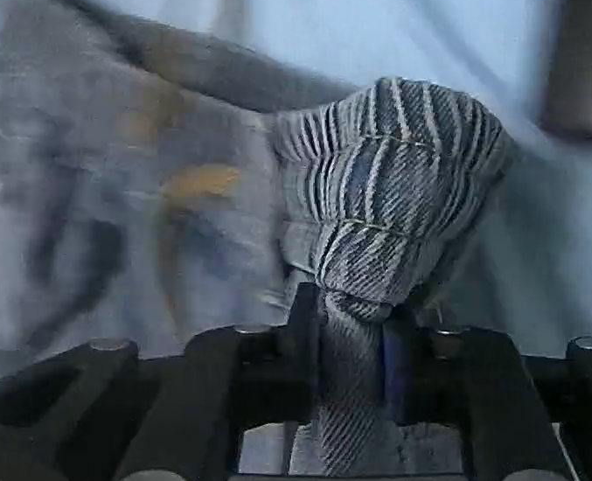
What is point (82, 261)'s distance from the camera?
0.298 meters

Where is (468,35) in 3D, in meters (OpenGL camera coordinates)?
(0.054, 0.063, -0.191)

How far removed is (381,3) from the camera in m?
0.210

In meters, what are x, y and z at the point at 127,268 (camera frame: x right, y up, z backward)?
(-0.075, -0.014, -0.284)

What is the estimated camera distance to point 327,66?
229mm

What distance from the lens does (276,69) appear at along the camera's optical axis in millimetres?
242

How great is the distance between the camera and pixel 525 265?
0.614 feet

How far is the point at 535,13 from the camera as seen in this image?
0.176 m

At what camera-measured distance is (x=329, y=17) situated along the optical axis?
225 millimetres

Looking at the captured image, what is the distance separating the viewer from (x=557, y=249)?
17.9 cm

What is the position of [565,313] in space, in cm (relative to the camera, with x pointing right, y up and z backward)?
(7.8, -2.3, -17.9)

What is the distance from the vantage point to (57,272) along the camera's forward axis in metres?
0.306
